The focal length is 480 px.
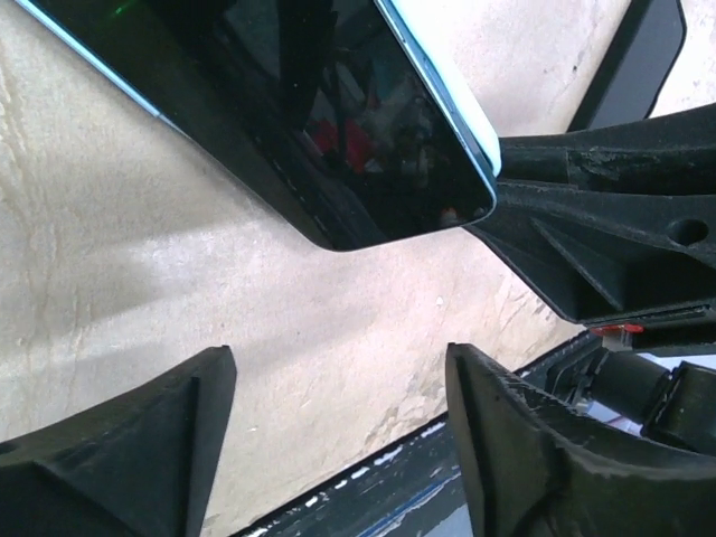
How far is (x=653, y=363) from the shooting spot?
465 mm

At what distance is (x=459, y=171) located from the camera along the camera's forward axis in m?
0.144

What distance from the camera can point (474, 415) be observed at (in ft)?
0.394

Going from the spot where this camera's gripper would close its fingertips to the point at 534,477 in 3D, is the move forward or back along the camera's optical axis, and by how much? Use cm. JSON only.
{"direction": "back", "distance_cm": 6.9}

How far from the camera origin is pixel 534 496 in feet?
0.261

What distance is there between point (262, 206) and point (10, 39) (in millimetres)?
85

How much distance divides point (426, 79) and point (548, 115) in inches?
7.20

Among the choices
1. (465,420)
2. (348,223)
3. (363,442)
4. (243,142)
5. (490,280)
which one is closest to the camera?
(465,420)

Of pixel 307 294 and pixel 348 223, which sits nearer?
pixel 348 223

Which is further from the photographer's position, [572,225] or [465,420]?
[572,225]

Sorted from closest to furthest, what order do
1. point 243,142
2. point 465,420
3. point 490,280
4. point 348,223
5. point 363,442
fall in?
point 465,420
point 243,142
point 348,223
point 363,442
point 490,280

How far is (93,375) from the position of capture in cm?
16.0

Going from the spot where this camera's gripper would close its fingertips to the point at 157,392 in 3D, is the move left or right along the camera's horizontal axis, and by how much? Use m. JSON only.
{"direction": "left", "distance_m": 0.037}

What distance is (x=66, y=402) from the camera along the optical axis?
6.19 inches

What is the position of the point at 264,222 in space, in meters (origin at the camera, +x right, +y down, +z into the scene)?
(-0.035, -0.017, 0.181)

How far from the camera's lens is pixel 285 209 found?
17.2 cm

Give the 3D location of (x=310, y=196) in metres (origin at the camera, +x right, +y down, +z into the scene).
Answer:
(-0.016, -0.025, 0.165)

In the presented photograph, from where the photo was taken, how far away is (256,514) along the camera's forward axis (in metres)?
0.244

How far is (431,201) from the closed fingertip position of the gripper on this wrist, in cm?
5.6

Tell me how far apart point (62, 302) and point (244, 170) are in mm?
68

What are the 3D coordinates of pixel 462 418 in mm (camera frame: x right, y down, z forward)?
(29, 42, 132)

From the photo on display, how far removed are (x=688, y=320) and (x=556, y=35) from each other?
0.173 meters

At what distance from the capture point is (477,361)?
0.402ft

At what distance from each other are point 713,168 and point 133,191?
173mm

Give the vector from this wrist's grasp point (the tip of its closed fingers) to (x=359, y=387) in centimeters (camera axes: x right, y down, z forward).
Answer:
(0.6, 3.8, 11.2)

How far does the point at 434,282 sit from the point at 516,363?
0.533 feet

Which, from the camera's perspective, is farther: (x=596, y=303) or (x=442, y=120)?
(x=596, y=303)
